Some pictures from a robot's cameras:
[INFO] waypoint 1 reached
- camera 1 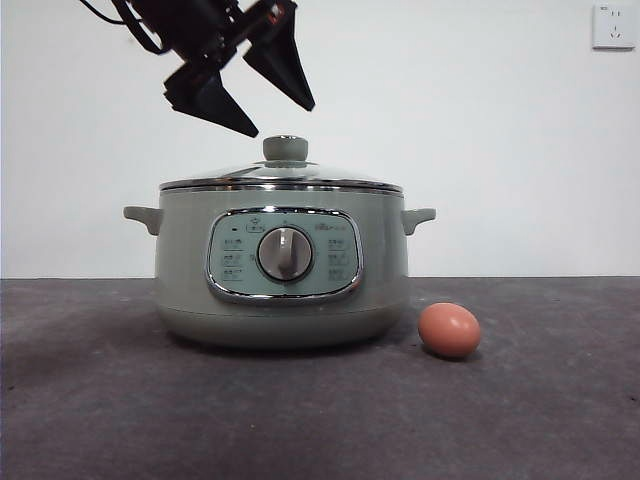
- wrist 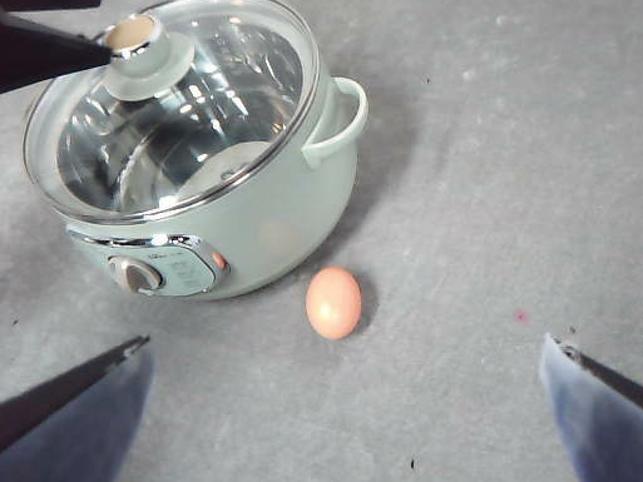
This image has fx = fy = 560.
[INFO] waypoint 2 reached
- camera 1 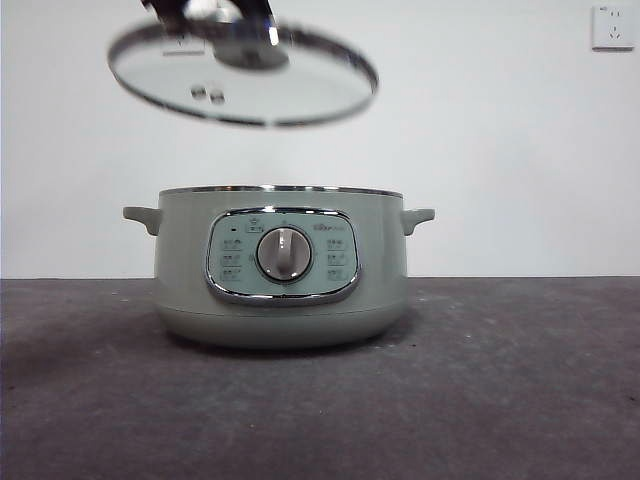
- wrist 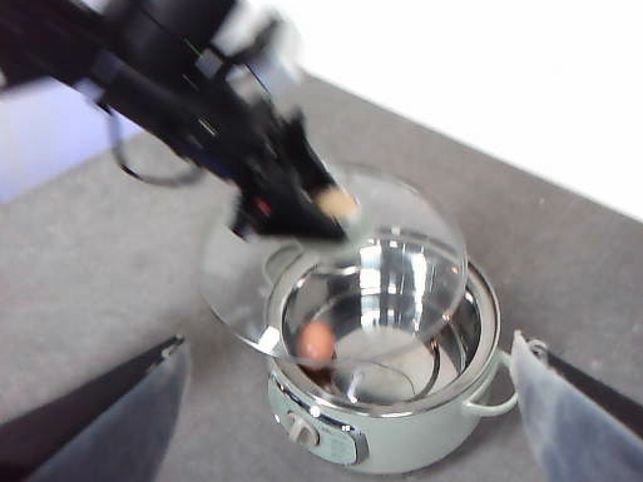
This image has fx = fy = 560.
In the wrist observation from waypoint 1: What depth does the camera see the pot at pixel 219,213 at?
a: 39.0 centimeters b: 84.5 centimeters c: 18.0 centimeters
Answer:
a: 39.0 centimeters
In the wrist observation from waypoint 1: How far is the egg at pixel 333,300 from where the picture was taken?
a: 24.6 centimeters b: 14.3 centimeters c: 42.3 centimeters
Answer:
c: 42.3 centimeters
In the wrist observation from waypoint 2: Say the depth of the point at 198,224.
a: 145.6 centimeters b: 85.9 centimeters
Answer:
b: 85.9 centimeters
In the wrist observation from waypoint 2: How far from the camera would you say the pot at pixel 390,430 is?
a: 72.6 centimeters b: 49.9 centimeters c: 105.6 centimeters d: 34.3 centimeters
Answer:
b: 49.9 centimeters
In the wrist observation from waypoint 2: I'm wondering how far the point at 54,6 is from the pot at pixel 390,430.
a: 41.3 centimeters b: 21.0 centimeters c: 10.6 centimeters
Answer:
a: 41.3 centimeters
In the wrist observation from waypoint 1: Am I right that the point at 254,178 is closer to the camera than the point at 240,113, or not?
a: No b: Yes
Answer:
b: Yes
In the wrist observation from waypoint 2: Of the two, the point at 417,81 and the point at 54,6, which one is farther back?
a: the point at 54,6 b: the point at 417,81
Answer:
b: the point at 417,81
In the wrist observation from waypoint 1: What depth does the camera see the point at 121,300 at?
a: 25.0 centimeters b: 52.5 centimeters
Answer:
b: 52.5 centimeters
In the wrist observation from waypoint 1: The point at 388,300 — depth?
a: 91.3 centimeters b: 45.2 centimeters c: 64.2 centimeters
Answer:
b: 45.2 centimeters
